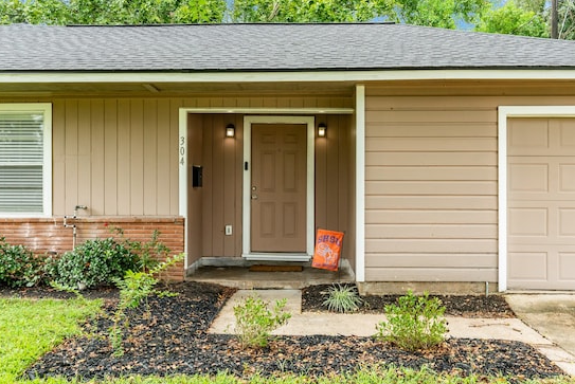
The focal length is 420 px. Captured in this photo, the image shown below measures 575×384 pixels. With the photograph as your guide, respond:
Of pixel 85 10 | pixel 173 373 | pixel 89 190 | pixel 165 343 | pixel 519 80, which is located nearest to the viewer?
pixel 173 373

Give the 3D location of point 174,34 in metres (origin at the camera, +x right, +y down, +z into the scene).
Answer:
(-1.77, -2.47, 6.61)

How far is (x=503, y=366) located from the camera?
2.90 meters

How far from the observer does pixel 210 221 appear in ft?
20.7

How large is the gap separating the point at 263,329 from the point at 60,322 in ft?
6.27

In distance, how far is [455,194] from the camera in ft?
15.4

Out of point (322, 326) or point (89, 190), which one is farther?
point (89, 190)

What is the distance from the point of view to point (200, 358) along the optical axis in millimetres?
3057

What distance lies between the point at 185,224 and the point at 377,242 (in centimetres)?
239

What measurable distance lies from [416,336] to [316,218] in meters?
3.27

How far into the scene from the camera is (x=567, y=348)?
3326mm

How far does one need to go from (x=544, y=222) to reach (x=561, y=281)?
0.69 meters

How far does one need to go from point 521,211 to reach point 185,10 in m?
12.0

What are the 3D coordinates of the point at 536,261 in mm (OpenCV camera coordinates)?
(2822, 792, 4762)

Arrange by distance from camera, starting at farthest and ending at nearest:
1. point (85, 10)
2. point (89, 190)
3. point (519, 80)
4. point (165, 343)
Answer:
point (85, 10) > point (89, 190) > point (519, 80) > point (165, 343)

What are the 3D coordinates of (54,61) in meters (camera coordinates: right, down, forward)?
(-2.71, -1.51, 4.93)

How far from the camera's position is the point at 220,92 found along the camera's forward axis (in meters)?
5.36

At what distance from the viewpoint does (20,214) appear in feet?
18.0

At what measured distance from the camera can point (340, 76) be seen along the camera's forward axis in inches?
175

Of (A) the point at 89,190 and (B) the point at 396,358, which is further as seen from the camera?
(A) the point at 89,190

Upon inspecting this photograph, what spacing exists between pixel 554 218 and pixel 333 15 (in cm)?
1084

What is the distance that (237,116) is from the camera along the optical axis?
630 centimetres

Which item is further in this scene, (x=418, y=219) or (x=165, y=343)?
(x=418, y=219)
